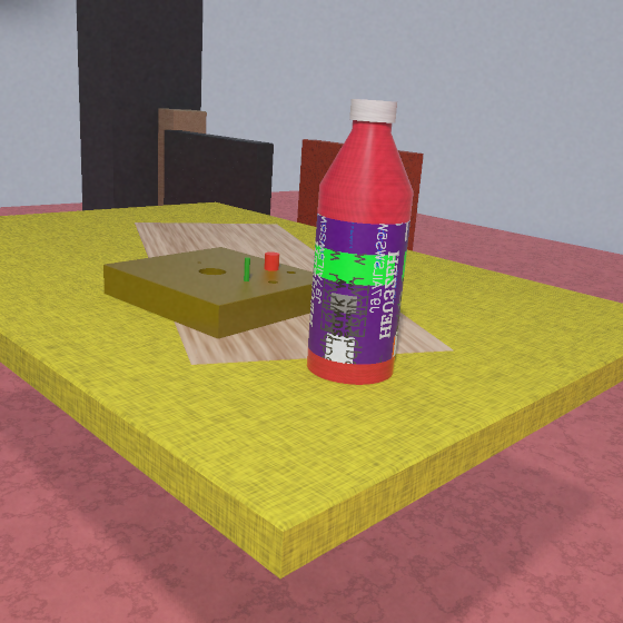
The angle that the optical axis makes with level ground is 17°.
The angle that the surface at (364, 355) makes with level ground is 90°.
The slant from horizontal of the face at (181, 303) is 90°.
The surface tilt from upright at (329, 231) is 0°.
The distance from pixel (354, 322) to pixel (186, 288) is 17.5 cm.
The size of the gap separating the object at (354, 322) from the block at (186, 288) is 7.2 cm.
